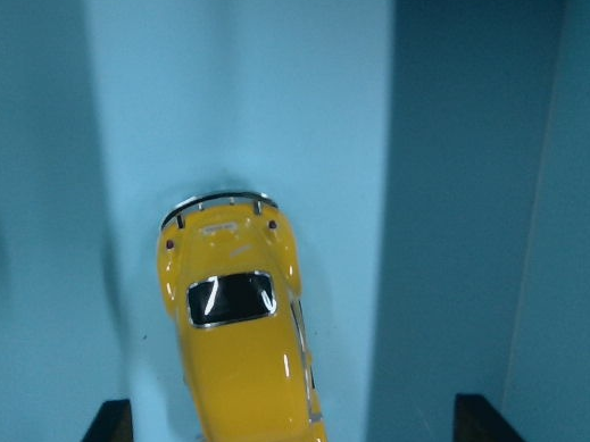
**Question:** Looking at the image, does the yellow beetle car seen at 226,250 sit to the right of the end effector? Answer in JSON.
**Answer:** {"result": false}

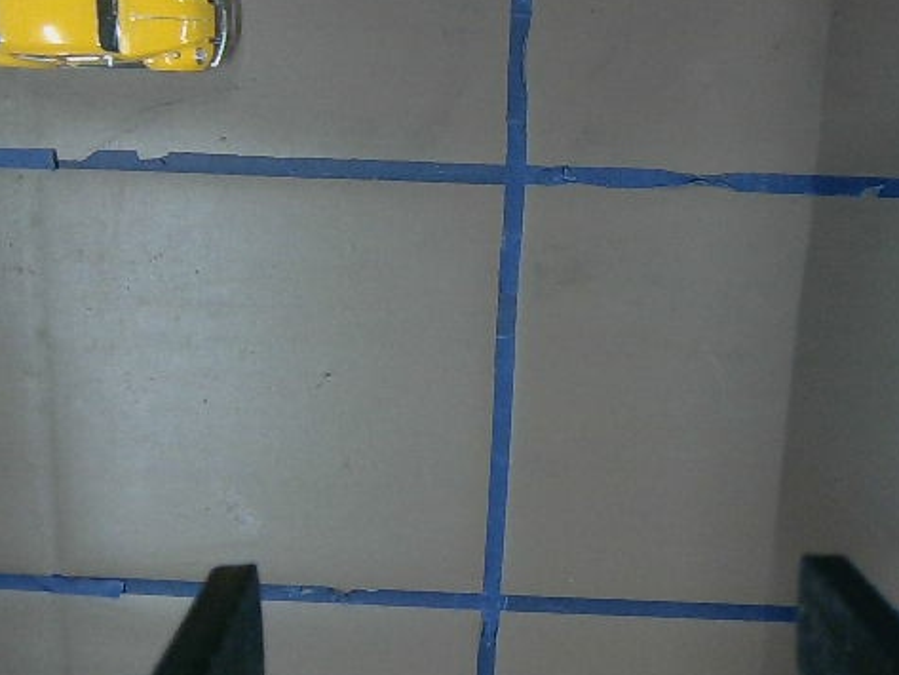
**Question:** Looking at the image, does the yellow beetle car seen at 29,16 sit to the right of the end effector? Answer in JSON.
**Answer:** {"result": false}

